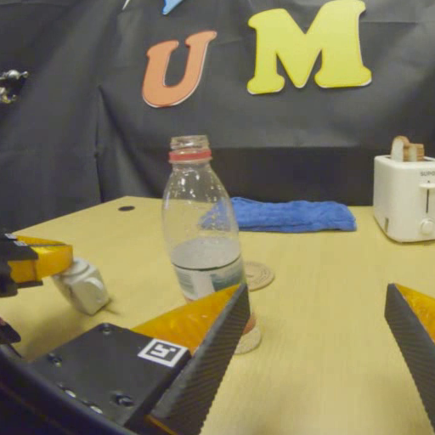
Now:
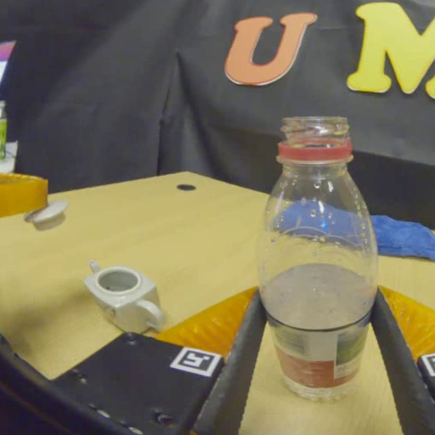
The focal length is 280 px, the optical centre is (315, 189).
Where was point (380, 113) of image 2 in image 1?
[278, 110]
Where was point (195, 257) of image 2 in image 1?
[136, 257]
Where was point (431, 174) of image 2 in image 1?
[334, 156]
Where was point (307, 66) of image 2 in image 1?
[213, 79]
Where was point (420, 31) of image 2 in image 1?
[305, 29]
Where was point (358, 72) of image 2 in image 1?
[255, 77]
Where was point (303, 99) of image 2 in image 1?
[212, 111]
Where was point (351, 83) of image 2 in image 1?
[250, 88]
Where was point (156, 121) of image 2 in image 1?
[91, 153]
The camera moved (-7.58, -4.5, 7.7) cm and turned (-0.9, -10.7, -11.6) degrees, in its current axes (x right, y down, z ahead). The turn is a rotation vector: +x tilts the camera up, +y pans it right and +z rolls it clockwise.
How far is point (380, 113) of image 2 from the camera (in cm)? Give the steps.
Same point in image 1: (278, 110)
Lens distortion: too large to triangulate
Estimated depth ≈ 68.3 cm
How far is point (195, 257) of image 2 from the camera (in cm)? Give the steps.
Same point in image 1: (136, 257)
Lens distortion: too large to triangulate
Estimated depth ≈ 39.3 cm
